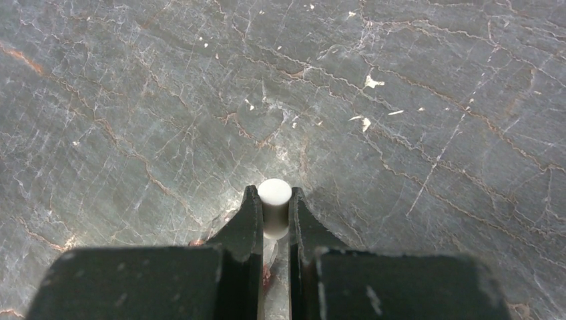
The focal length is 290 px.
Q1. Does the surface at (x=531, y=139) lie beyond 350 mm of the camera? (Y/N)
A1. N

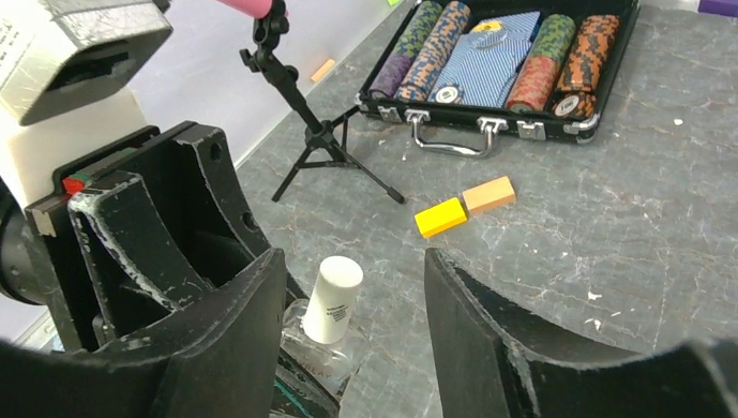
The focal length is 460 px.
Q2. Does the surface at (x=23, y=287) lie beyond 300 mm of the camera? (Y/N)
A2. N

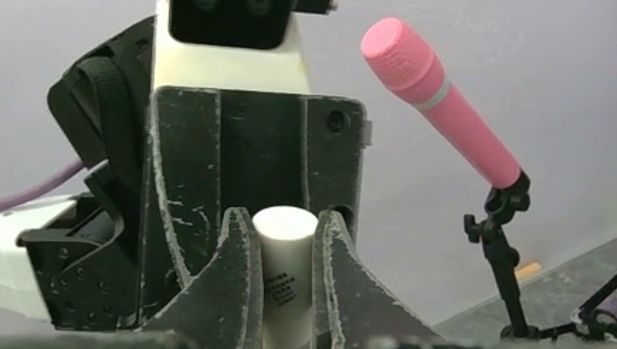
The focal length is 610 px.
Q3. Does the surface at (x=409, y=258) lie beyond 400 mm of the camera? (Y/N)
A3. Y

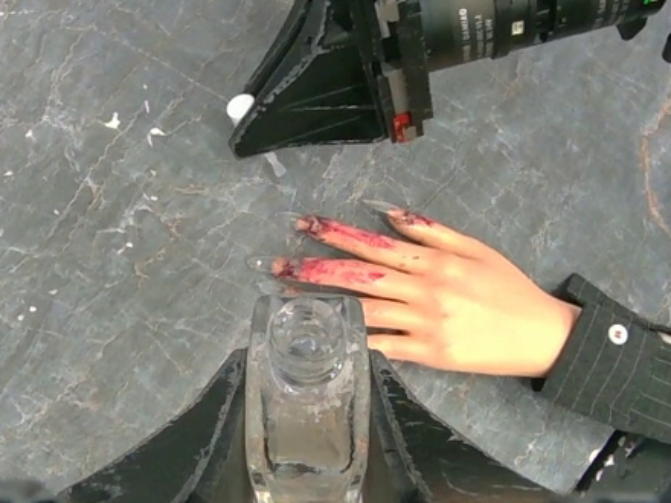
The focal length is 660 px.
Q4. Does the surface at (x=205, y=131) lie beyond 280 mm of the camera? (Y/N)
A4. Y

